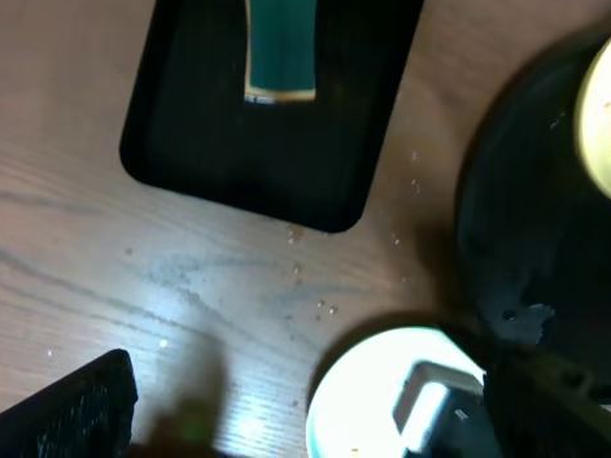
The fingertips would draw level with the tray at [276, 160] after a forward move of 26.9 centimeters.
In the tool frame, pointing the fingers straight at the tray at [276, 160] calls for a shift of 2.8 centimeters left and 3.4 centimeters down.
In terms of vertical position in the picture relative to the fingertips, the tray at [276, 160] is further up.
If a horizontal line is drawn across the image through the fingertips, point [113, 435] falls below it.
